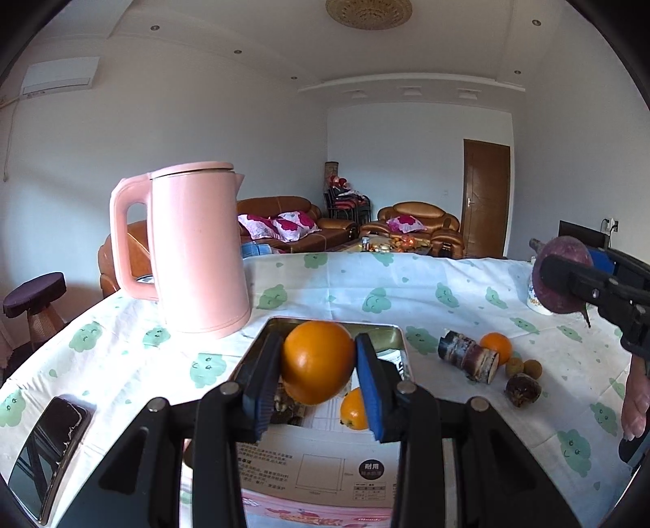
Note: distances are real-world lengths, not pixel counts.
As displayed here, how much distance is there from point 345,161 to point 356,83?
159.5 centimetres

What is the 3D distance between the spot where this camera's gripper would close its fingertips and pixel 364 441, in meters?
0.110

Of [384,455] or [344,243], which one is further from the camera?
[344,243]

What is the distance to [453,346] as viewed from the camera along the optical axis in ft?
0.799

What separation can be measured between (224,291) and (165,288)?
0.081 meters

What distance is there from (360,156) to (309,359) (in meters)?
4.744

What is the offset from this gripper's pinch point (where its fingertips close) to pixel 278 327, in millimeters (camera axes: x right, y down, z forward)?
(-46, 22, 148)

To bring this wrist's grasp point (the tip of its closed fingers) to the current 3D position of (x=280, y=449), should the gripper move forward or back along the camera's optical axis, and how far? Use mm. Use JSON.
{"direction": "forward", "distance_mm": 29}

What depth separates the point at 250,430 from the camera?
63 mm

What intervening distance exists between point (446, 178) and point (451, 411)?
14.676 ft

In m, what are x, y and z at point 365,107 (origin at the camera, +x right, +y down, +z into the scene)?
(0.898, -3.219, 3.819)

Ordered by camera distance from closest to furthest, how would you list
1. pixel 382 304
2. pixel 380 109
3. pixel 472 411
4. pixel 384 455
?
pixel 472 411 < pixel 384 455 < pixel 382 304 < pixel 380 109

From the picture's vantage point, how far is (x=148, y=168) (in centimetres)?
179.0

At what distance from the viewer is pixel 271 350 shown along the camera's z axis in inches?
3.94

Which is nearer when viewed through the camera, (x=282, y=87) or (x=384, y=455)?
(x=384, y=455)

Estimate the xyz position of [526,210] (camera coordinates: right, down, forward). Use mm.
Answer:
(3075, -992, 2598)

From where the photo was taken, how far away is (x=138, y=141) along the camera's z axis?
160.9cm

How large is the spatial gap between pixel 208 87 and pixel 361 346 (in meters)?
3.223

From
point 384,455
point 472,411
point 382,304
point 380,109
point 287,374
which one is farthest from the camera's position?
point 380,109

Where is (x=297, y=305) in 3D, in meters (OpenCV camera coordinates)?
(-0.033, 0.045, 0.400)

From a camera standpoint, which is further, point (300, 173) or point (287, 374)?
point (300, 173)

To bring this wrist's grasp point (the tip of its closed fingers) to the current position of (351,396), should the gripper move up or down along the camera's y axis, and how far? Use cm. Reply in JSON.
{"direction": "down", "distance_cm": 6.0}

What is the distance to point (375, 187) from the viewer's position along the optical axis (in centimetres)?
422.6

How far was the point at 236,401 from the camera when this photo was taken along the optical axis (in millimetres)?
71

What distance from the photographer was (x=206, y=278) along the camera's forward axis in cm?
28.8

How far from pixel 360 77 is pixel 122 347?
4223 millimetres

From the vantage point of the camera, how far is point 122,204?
0.225 m
